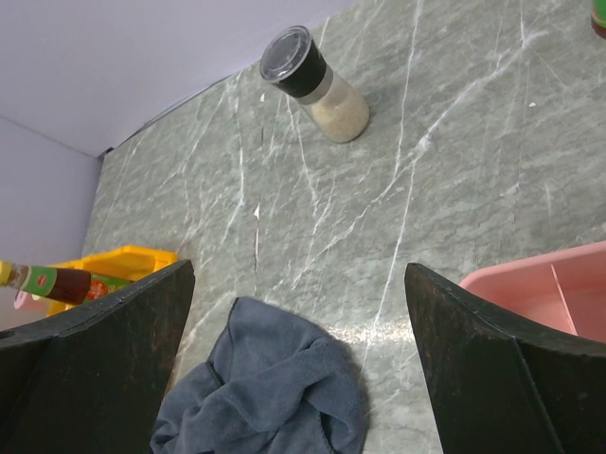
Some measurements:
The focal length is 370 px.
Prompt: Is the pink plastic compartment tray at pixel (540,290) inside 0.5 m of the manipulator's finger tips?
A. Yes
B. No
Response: A

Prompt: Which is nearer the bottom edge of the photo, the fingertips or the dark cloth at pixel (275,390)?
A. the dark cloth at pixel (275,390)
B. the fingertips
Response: A

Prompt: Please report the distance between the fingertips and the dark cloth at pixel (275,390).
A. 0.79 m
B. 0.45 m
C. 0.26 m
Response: C

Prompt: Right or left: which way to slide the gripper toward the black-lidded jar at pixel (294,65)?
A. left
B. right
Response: A

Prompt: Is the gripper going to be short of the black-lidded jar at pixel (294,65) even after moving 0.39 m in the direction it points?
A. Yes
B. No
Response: B

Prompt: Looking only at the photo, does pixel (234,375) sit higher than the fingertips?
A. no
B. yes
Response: A

